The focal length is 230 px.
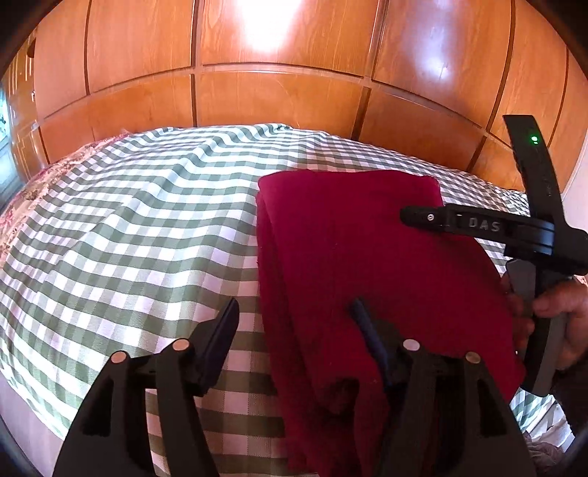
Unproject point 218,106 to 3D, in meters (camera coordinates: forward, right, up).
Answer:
(0.435, -0.174, 0.326)

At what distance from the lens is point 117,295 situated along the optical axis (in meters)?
0.142

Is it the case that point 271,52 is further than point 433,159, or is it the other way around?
point 433,159

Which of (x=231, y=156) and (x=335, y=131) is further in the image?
(x=335, y=131)

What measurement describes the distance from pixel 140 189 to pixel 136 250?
0.112m

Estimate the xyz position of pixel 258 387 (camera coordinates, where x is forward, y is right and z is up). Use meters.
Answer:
(0.117, -0.021, -0.085)

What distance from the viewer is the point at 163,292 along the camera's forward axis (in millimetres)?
154

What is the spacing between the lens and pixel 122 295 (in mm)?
144

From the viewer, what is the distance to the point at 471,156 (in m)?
0.476

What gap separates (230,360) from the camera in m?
0.126

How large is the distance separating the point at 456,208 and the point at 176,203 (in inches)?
11.14

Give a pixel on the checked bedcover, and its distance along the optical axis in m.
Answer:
(146, 219), 0.210 m

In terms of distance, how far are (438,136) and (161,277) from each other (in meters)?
0.652

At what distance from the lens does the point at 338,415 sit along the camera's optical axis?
8.3 cm

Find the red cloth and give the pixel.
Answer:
(367, 264)

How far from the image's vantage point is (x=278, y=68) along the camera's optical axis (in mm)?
374

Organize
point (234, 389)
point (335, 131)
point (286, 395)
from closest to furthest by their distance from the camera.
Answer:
point (286, 395) < point (234, 389) < point (335, 131)

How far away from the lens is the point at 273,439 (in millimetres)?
95
